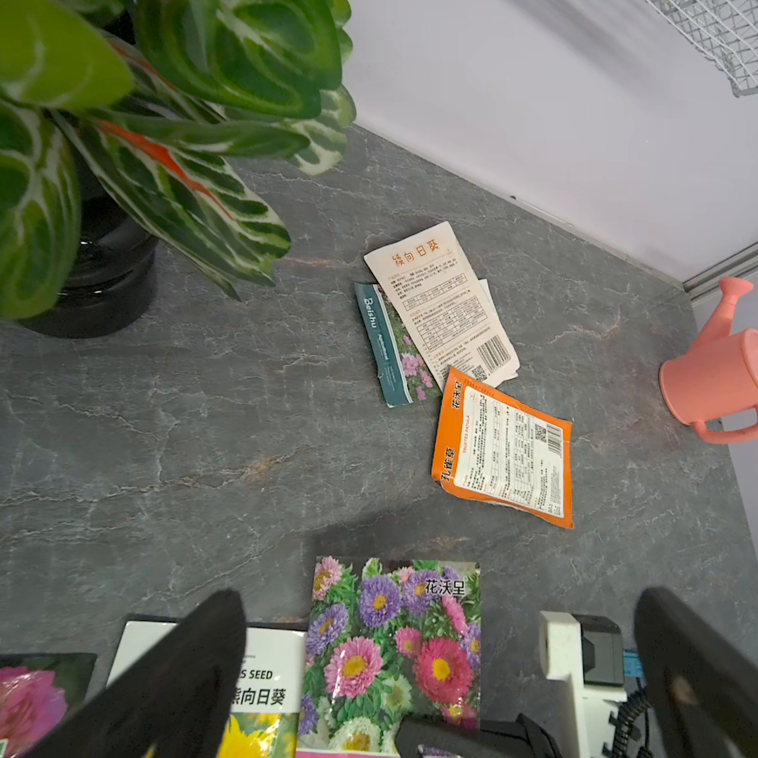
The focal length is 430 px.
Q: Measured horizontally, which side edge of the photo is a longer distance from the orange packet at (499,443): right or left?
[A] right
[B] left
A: [B]
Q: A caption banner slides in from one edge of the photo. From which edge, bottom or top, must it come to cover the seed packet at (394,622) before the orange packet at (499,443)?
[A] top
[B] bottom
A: [B]
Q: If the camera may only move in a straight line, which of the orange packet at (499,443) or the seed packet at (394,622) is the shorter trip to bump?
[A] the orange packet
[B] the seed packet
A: [B]
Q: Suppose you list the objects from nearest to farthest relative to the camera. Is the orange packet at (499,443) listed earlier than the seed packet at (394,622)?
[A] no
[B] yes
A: [A]
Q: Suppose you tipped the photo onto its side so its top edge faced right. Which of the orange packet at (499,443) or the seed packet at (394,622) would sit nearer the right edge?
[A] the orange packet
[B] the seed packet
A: [A]
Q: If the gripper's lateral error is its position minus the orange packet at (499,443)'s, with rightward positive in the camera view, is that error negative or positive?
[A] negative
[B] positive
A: [A]
